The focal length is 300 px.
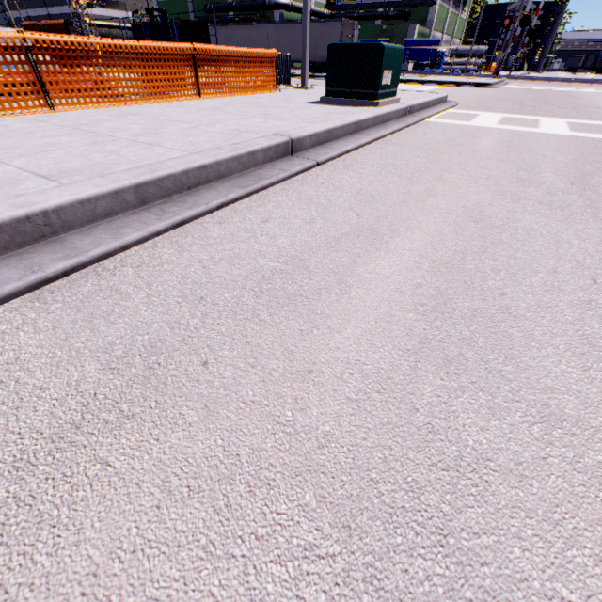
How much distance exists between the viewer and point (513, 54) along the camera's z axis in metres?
70.6

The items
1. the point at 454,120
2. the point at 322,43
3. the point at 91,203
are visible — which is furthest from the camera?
the point at 322,43

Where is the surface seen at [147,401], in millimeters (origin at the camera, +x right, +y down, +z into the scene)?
(-589, 384, 1152)

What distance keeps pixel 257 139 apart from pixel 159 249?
2247mm

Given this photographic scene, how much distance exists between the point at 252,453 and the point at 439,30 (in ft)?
223

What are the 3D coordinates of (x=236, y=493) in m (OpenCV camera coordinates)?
(-0.20, 0.58, 0.91)

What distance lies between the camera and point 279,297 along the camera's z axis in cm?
167

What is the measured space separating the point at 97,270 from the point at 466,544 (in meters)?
2.17

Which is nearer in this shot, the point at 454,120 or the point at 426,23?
the point at 454,120

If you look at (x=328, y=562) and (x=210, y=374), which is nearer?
(x=328, y=562)

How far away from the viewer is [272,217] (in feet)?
8.29

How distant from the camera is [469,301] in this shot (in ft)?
5.52

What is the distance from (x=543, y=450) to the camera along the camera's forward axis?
3.40 feet

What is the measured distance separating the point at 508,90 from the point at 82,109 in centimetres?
2115

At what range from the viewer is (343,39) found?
2452cm

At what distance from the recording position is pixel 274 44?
27.5 meters

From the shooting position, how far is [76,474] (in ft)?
3.10

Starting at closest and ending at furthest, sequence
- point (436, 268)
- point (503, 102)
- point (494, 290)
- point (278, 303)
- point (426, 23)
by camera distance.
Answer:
point (278, 303) → point (494, 290) → point (436, 268) → point (503, 102) → point (426, 23)

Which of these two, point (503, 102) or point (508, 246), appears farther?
point (503, 102)

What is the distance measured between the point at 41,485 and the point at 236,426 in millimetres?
593

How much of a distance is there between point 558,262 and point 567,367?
106 cm

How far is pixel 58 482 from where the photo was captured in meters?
0.93

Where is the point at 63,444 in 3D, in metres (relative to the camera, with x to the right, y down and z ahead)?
(-0.80, 0.48, 1.02)
